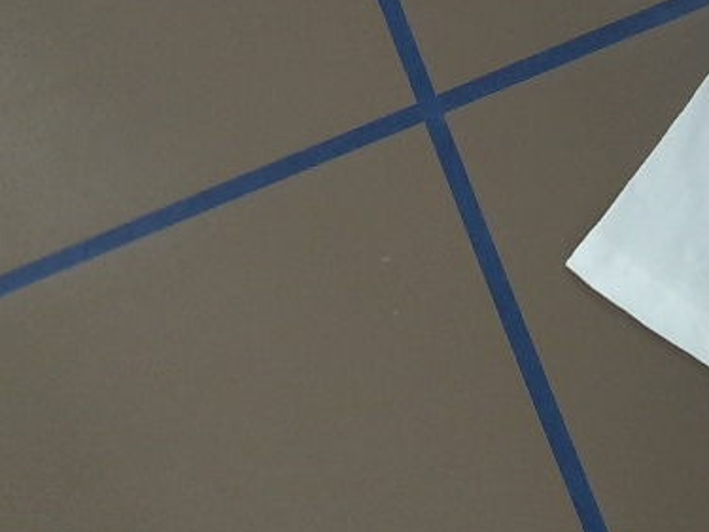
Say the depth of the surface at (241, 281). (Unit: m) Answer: 0.434 m.
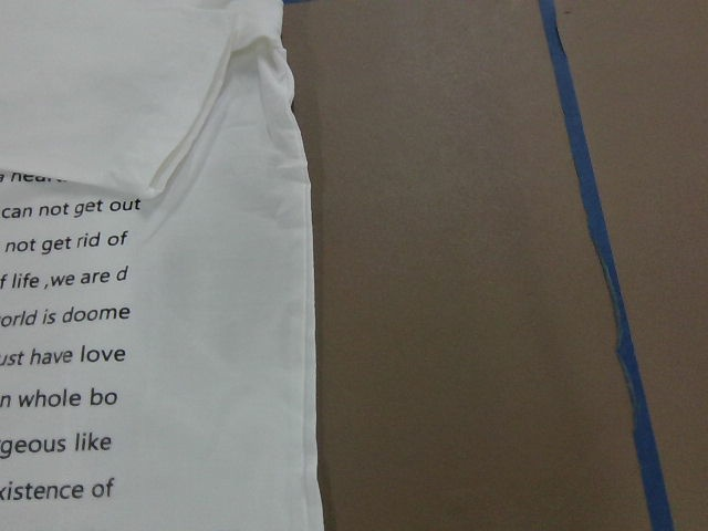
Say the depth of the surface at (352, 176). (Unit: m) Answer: 0.303 m.
